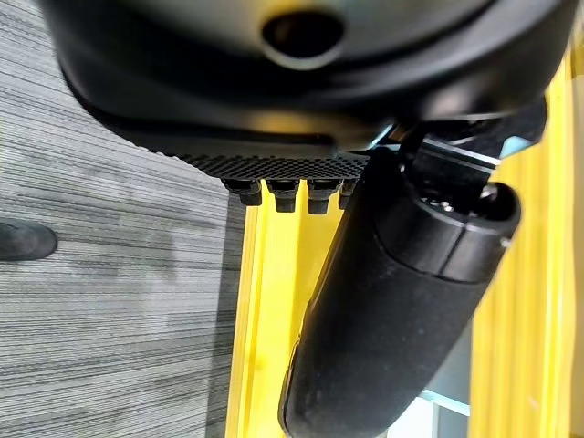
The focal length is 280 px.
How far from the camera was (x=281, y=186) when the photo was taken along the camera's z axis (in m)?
0.17

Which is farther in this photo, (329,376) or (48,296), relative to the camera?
(48,296)

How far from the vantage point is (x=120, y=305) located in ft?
1.71

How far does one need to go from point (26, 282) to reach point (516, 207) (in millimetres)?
633

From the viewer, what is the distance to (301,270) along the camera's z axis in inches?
21.90

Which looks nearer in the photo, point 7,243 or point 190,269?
point 7,243

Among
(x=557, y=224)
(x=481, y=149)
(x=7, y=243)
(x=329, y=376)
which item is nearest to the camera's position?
(x=481, y=149)

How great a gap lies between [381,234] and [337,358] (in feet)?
0.14

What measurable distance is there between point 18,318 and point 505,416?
65.2 centimetres

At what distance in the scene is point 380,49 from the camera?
0.143 ft

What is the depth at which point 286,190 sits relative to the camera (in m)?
0.17

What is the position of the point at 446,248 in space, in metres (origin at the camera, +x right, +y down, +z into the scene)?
(0.032, 0.004, 0.063)

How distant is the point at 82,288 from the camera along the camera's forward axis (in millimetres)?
486

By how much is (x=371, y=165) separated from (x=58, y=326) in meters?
0.61

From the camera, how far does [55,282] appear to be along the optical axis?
0.46 m

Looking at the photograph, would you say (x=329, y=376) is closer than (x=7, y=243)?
Yes

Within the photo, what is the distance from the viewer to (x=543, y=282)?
202mm

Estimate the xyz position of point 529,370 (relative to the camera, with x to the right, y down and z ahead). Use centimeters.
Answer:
(16.3, 10.3, 20.3)

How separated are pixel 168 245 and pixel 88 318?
18.1cm

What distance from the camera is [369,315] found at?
0.249 ft

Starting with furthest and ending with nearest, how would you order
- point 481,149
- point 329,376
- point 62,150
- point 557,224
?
point 62,150 → point 557,224 → point 329,376 → point 481,149

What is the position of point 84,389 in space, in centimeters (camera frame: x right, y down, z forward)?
(-39.5, 28.1, 48.5)

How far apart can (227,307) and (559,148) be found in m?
0.64
